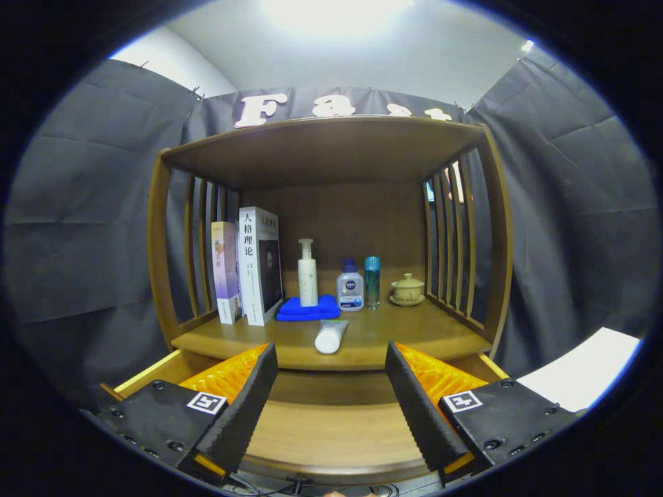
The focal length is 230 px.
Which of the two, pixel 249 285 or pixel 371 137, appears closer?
pixel 371 137

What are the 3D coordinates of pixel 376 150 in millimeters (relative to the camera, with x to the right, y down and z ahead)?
(84, -213, 383)

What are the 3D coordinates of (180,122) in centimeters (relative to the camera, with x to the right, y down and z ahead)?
(-87.7, -85.4, 88.1)

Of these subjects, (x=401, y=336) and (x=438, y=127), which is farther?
(x=401, y=336)

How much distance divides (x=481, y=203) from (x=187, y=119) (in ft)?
5.900

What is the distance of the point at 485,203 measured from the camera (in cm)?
101.4

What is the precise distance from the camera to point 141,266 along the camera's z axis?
0.648 m

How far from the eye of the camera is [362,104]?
120.8cm

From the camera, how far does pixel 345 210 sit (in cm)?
61.3

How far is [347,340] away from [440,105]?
6.512 ft

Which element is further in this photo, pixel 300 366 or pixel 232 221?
pixel 232 221

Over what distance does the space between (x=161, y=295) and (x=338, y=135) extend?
420mm

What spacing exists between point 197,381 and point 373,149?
441 mm

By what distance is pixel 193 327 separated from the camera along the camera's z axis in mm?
367

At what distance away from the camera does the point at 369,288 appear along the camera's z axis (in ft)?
1.690

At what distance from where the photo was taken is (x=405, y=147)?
363 mm

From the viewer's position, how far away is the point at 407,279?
524 mm
